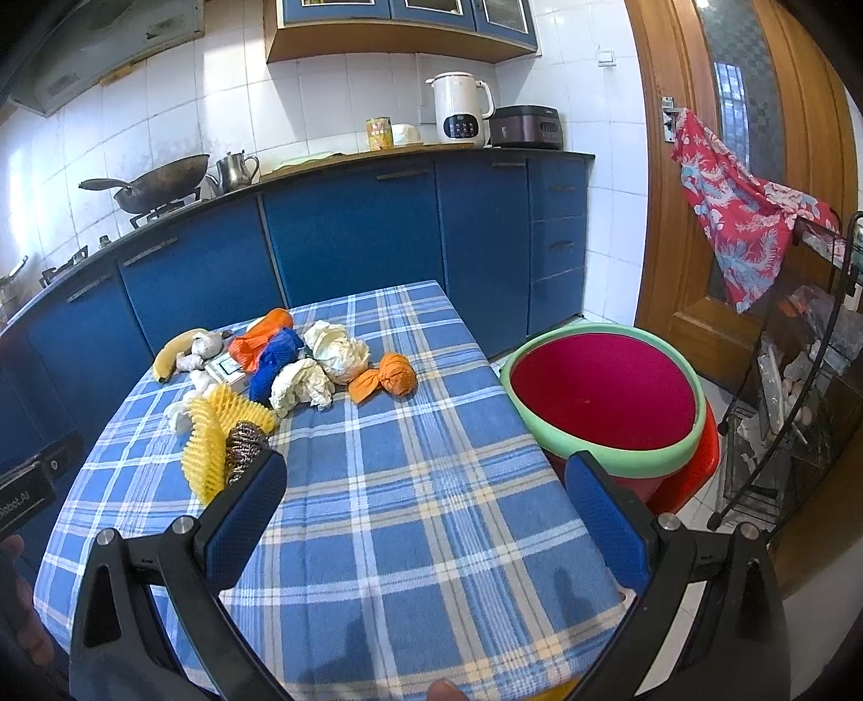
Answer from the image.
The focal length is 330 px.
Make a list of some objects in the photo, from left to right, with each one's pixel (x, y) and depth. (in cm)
1. yellow banana: [164, 364], 39.7 cm
2. white crumpled plastic bag: [178, 414], 26.6 cm
3. white crumpled plastic bag: [201, 380], 30.7 cm
4. yellow foam net: [203, 460], 20.3 cm
5. white small box: [223, 368], 37.0 cm
6. orange cloth bundle: [246, 349], 33.9 cm
7. white crumpled plastic bag: [305, 380], 30.3 cm
8. white crumpled plastic bag: [342, 357], 31.4 cm
9. orange cloth bundle: [395, 373], 31.0 cm
10. green-rimmed red bucket: [624, 396], 41.9 cm

